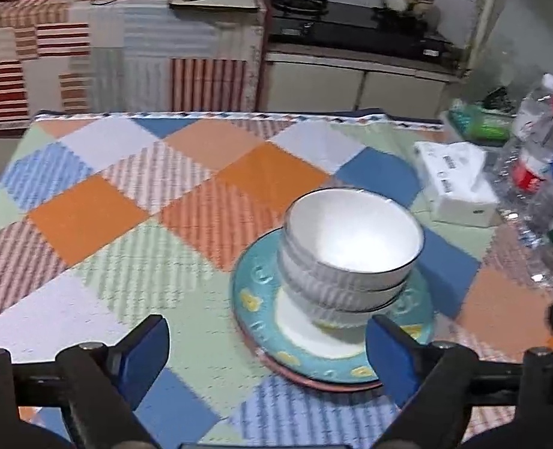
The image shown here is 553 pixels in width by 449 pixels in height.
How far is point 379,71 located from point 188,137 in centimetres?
100.3

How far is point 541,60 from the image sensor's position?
940mm

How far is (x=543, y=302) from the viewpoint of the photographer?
1.591 ft

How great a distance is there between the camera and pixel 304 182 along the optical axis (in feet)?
2.022

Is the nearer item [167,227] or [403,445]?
[403,445]

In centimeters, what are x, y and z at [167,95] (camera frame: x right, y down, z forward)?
(-35.5, -42.3, 140.1)

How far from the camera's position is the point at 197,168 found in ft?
2.002

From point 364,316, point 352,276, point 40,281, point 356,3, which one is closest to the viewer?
point 352,276

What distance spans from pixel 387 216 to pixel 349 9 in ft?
4.836

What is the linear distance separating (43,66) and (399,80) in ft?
3.964

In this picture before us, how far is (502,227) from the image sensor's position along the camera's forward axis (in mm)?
589

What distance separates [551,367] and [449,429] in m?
0.034

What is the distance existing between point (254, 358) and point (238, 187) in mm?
257

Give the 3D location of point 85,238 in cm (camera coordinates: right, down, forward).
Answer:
(-22.0, 1.7, 48.6)

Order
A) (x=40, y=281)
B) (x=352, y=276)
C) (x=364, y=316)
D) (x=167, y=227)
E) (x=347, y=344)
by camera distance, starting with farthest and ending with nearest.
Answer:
(x=167, y=227), (x=40, y=281), (x=347, y=344), (x=364, y=316), (x=352, y=276)

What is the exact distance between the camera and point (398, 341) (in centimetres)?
11.7

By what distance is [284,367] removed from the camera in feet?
1.157

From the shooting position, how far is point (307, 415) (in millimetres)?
362

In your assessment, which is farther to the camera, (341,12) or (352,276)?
(341,12)

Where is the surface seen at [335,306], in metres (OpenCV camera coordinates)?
(0.047, 0.064, 0.347)

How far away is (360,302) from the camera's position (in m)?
0.342

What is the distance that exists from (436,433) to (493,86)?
4.223 feet

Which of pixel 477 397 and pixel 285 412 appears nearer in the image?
pixel 477 397
